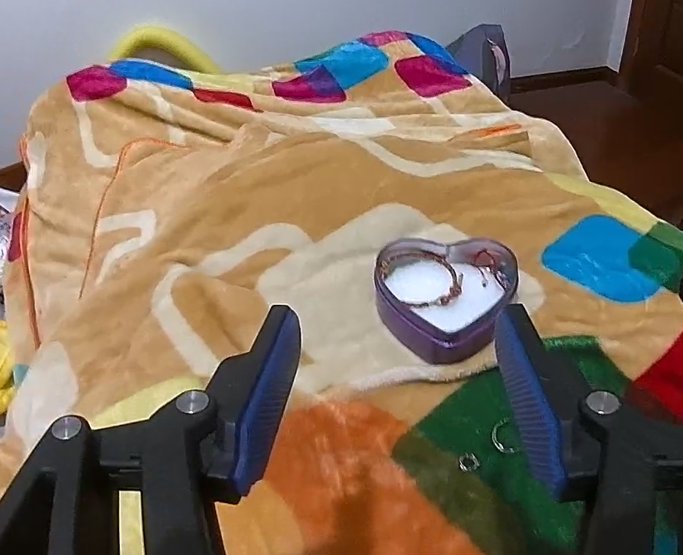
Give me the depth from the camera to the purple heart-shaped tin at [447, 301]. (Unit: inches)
About 12 inches.
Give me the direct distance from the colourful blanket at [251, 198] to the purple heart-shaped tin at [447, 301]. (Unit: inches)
About 8 inches.
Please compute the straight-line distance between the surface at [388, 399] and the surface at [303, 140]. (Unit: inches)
About 11 inches.
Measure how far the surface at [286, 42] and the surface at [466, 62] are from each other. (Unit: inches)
About 25 inches.
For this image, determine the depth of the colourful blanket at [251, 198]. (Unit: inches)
About 15 inches.
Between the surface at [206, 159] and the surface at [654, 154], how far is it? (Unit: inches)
About 67 inches.
